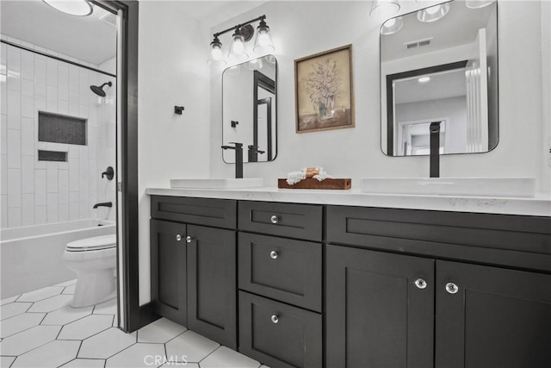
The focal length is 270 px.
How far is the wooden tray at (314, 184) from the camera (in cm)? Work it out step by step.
Endpoints: (277, 183), (351, 184)
Real size ≈ 37.9 cm
Size in pixels = √((351 − 277)² + (184 − 183)²) = 74 px
Depth = focal length × real size ÷ size in pixels = 270 × 37.9 ÷ 74 = 138.3 cm
